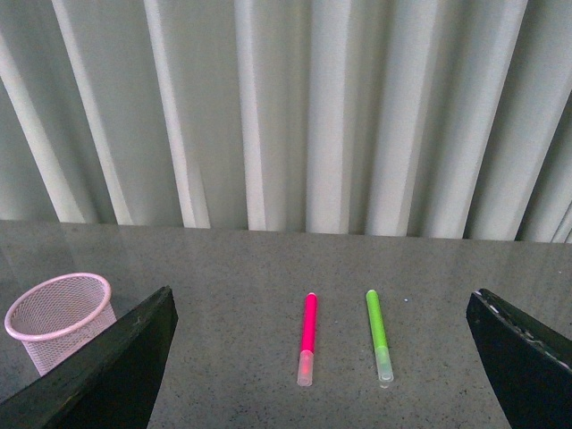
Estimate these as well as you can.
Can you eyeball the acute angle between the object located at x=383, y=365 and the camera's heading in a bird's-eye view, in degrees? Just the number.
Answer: 5
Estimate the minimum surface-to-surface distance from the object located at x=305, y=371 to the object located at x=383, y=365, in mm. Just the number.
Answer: 65
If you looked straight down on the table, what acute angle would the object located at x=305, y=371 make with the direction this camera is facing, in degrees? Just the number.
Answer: 7
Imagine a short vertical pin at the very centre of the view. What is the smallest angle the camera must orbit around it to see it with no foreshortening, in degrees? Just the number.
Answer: 28
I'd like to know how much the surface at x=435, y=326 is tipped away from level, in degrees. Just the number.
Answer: 0
